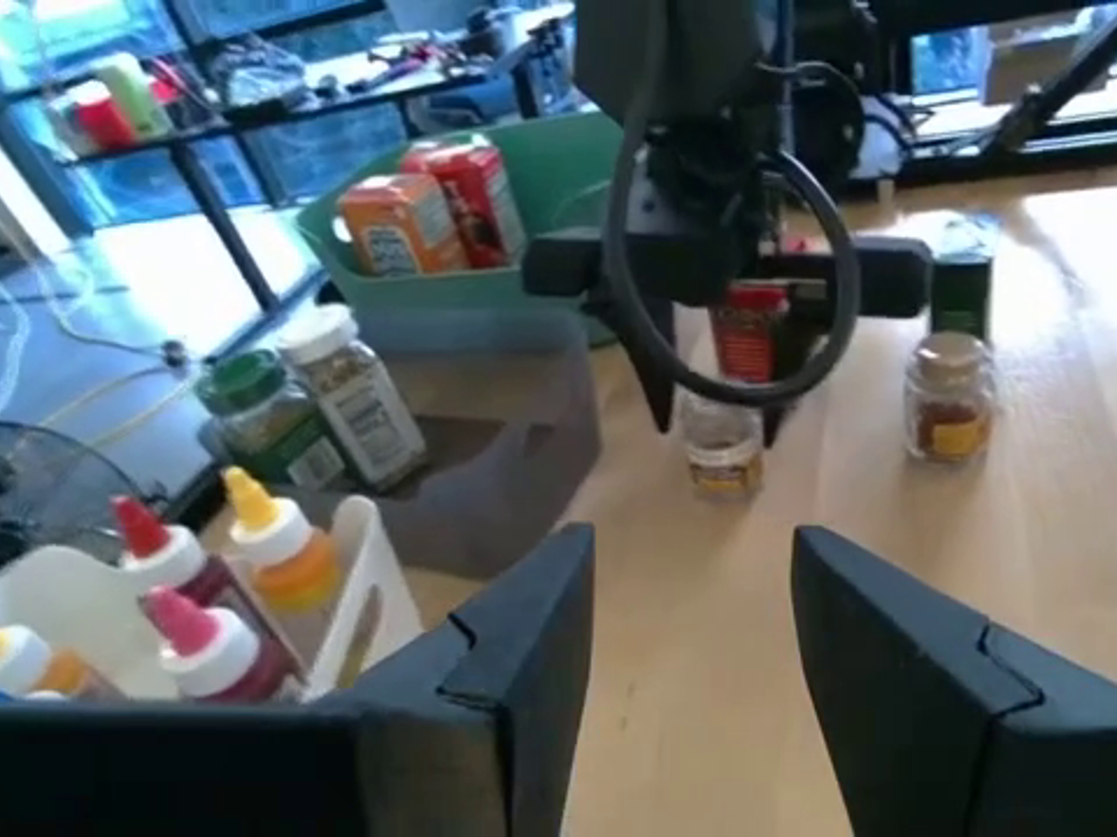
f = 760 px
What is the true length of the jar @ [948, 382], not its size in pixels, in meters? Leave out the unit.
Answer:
0.063
